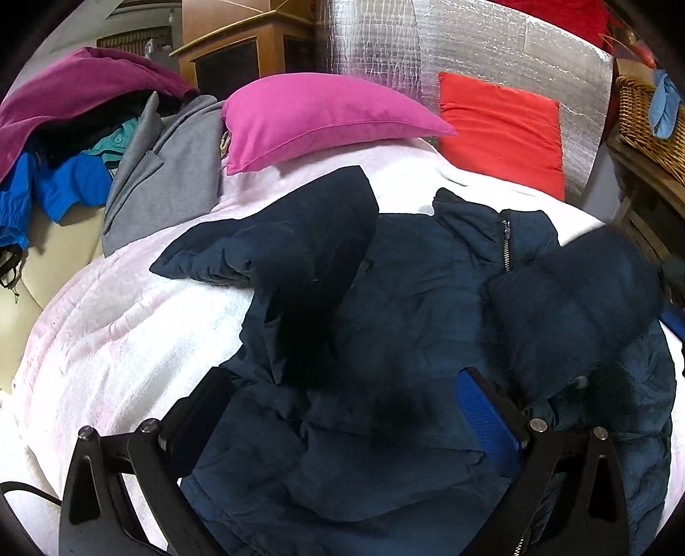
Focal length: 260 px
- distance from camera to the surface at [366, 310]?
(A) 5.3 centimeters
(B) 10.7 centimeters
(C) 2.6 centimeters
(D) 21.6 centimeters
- D
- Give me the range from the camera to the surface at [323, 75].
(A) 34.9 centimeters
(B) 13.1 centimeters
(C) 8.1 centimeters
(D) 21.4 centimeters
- A
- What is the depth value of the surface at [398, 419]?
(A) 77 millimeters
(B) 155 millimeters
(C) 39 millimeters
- B
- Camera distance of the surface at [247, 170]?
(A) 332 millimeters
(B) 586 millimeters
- A
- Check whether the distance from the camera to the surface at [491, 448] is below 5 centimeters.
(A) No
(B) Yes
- A
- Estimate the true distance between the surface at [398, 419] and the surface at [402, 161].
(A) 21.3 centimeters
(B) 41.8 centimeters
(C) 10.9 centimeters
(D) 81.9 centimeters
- B
